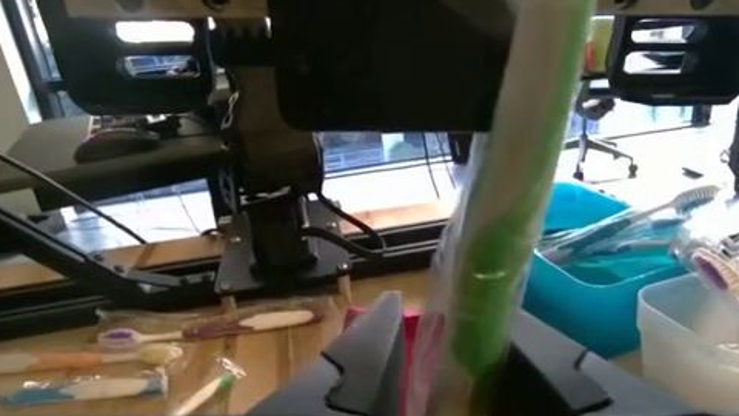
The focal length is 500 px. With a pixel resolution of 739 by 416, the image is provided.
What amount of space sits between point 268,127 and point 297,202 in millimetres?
81

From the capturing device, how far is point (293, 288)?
46.1 cm

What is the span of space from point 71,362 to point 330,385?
413mm

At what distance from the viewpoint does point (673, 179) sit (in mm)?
2885

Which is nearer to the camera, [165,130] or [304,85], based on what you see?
[304,85]

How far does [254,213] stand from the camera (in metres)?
0.463

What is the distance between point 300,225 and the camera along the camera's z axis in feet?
1.578

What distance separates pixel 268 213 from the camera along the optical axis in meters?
0.465

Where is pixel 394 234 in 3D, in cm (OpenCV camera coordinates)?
(2.8, 2.9, 53.5)

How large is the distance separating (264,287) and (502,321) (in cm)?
39.8

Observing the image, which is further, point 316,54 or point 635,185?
point 635,185

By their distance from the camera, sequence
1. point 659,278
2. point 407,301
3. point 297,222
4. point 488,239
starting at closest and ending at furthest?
1. point 488,239
2. point 659,278
3. point 407,301
4. point 297,222

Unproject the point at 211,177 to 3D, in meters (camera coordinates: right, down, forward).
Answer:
(-0.256, -0.048, 0.829)

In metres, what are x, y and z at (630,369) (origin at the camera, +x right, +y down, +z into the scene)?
(0.176, 0.109, 0.324)

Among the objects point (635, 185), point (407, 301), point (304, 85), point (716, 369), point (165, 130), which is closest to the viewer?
point (304, 85)

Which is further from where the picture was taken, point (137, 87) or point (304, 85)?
point (137, 87)

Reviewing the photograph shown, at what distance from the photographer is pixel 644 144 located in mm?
3557

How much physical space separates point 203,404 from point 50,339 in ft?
0.622

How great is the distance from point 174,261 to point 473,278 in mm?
537

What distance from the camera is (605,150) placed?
328.3 cm

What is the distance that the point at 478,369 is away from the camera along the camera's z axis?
80mm

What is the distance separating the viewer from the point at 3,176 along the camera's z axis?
0.736 meters

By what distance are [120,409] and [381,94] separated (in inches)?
13.80
